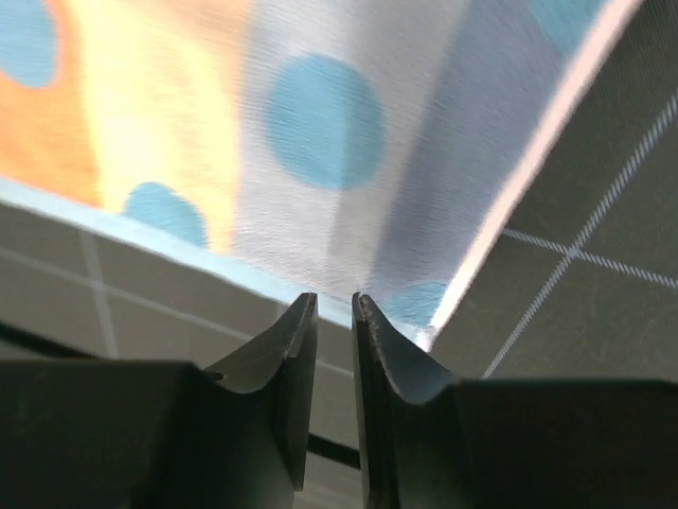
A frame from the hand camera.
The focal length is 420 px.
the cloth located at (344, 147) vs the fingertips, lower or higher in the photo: Higher.
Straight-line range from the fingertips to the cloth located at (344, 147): 57 mm.
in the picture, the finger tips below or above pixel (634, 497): Above.
